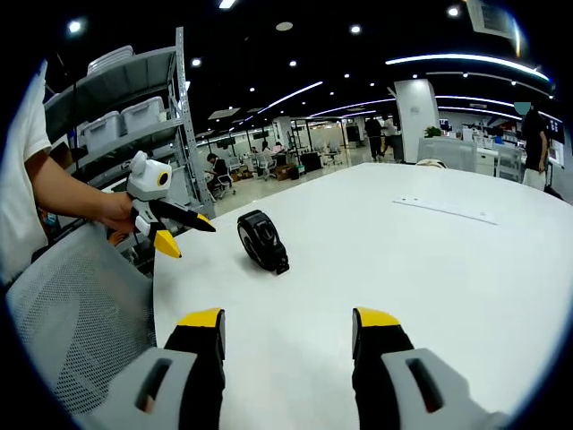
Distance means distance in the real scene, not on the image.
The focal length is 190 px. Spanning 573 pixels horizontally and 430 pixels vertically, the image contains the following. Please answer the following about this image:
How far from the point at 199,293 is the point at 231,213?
0.397 m

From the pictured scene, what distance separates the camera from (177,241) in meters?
0.501

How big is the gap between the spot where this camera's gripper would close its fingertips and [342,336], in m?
0.085

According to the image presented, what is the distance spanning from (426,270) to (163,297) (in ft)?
1.404

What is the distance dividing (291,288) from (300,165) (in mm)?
4472

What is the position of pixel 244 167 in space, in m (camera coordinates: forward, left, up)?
(5.214, 1.277, 1.561)

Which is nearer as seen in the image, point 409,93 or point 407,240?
point 407,240

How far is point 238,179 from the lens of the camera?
5276mm

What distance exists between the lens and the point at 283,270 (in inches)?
11.34

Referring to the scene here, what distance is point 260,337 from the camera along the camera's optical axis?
184mm

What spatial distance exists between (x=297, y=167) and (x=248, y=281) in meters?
4.350

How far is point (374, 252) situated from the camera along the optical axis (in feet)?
0.930

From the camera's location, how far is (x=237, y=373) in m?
0.141

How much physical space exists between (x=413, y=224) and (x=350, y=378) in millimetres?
317

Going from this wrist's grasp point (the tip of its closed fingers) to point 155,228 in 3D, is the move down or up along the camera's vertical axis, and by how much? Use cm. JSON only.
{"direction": "up", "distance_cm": 5.2}

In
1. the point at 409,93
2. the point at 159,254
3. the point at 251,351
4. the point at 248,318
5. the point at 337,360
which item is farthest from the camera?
the point at 409,93

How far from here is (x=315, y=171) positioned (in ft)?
14.657

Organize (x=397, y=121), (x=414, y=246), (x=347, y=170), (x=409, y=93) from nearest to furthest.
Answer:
(x=414, y=246)
(x=347, y=170)
(x=409, y=93)
(x=397, y=121)

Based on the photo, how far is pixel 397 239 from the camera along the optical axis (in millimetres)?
298

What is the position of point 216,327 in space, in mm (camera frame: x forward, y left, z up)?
(80, 37, -53)

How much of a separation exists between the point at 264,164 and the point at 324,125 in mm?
2241

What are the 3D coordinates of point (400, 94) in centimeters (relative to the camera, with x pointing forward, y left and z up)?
(348.7, -290.9, 333.8)

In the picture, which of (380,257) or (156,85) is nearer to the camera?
(380,257)

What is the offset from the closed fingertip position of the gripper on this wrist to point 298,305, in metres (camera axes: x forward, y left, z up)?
(0.095, -0.008, -0.042)

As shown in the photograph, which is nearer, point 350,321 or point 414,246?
point 350,321

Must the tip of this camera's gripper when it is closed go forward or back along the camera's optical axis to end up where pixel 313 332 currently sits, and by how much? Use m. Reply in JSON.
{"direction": "forward", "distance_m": 0.052}

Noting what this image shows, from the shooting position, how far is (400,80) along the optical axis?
3.315 m
